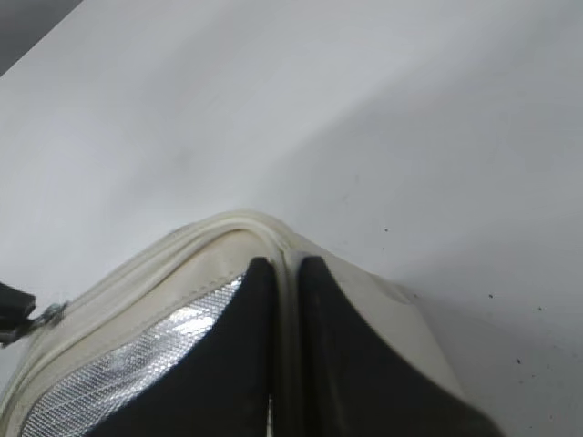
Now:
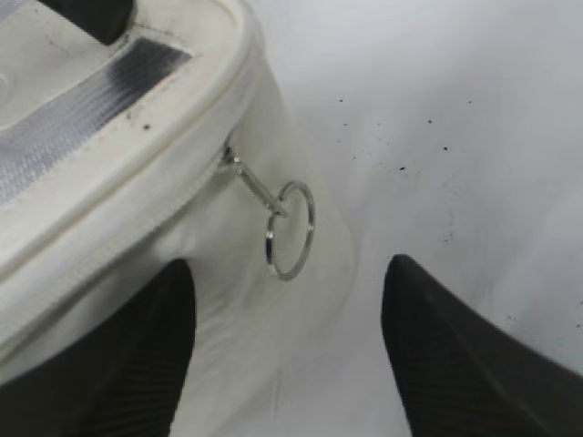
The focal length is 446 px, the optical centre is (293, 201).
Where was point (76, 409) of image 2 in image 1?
on the gripper
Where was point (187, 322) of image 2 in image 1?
on the gripper
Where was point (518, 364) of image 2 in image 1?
on the gripper
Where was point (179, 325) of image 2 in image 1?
on the gripper
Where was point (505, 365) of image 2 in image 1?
on the gripper
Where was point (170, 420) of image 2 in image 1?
on the gripper
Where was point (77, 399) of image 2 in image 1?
on the gripper
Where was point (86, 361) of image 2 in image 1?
on the gripper
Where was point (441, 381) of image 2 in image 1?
on the gripper
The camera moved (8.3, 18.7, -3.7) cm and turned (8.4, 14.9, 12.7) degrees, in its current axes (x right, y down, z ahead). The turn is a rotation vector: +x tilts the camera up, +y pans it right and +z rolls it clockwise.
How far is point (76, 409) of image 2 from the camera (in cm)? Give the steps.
Same point in image 1: it moves with the camera, so can't triangulate
Estimated depth ~ 6.1 cm
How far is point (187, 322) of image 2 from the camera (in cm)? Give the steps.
Same point in image 1: it moves with the camera, so can't triangulate
Estimated depth ~ 11.3 cm
